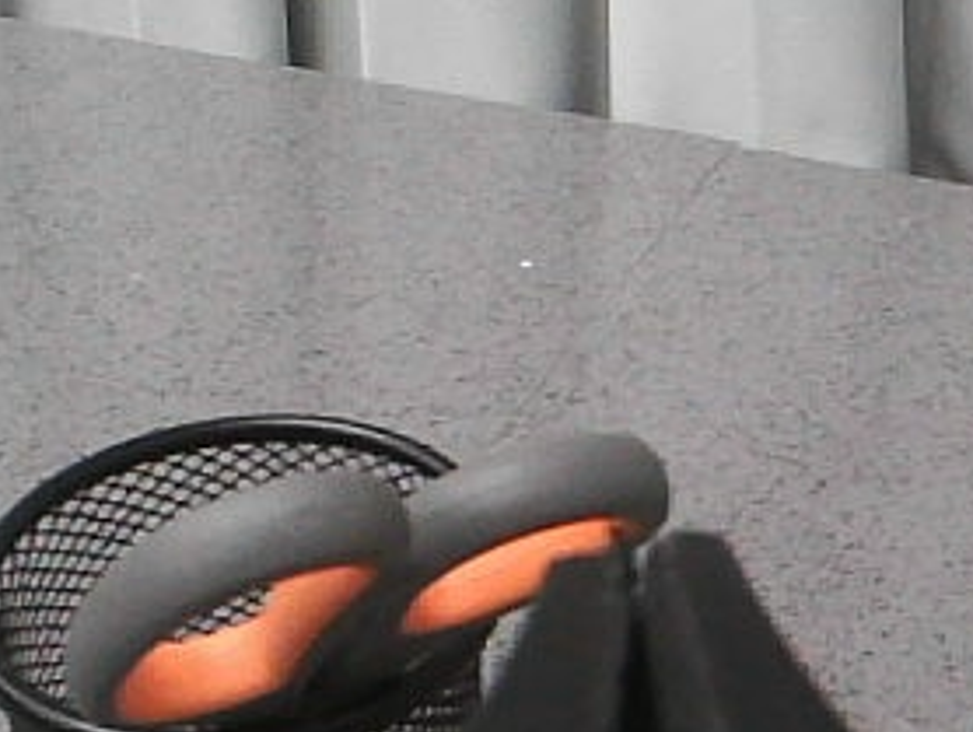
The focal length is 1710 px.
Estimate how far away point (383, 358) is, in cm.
54.7
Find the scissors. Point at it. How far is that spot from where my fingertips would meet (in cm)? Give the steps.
Where the fingertips would meet: at (653, 670), depth ~ 11.7 cm
Scissors: at (355, 611), depth ~ 22.3 cm
Forward = object depth - fingertip depth = 22.3 - 11.7 = 10.6 cm
Right of the fingertips ~ -3.8 cm
Down from the fingertips ~ 2.1 cm
Total distance = sqrt(forward**2 + right**2 + down**2) = sqrt(10.6**2 + (-3.8)**2 + 2.1**2) = 11.5 cm
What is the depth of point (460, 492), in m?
0.21
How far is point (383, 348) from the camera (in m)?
0.55
